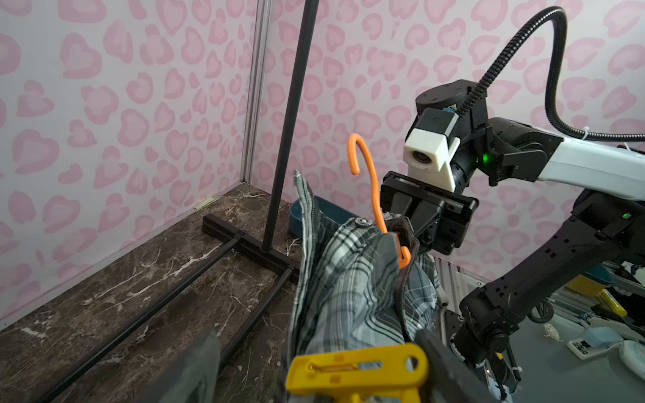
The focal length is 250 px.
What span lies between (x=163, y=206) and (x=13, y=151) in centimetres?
31.3

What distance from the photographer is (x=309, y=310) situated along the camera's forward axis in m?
0.15

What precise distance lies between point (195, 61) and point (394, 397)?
708 millimetres

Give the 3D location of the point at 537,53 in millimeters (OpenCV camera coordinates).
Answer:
(488, -316, 588)

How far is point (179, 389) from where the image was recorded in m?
0.07

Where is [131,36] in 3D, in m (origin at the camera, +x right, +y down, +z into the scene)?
(-0.348, -0.282, 0.446)

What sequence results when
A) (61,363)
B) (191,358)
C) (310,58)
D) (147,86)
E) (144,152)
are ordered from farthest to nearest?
(310,58)
(144,152)
(147,86)
(61,363)
(191,358)

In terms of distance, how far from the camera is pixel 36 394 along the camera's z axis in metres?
0.32

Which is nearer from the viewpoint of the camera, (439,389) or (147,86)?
(439,389)

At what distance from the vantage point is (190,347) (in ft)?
0.26

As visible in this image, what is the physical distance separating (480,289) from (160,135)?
2.499ft

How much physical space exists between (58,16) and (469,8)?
0.78m

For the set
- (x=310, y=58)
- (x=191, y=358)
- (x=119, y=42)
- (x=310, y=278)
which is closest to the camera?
(x=191, y=358)

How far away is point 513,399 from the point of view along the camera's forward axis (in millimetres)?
519

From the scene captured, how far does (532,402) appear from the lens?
526 millimetres

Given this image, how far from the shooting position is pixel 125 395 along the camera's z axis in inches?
14.12

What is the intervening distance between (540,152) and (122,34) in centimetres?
66.3

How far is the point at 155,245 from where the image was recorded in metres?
0.59

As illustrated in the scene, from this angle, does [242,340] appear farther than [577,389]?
No

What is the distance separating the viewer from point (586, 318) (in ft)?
2.59

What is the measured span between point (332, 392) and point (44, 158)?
1.808 ft

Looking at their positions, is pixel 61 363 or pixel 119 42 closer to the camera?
pixel 61 363

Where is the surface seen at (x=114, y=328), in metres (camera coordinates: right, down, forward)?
(-0.356, 0.202, 0.425)
